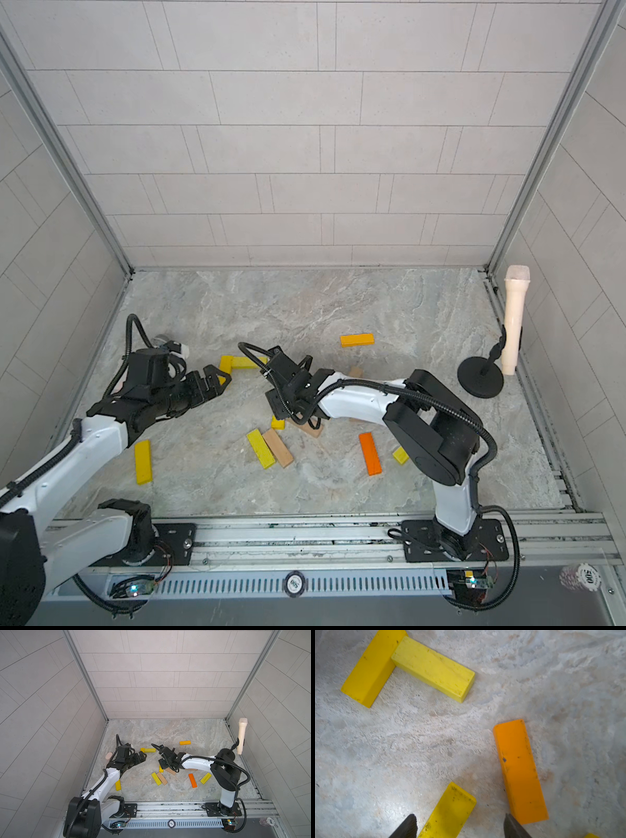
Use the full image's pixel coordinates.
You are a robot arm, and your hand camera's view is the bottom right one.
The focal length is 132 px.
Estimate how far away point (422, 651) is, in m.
0.14
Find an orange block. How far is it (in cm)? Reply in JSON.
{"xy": [519, 772], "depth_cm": 12.2}
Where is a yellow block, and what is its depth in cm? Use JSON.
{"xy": [444, 823], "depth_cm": 12.1}
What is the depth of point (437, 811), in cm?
12.2
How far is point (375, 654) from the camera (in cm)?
14.5
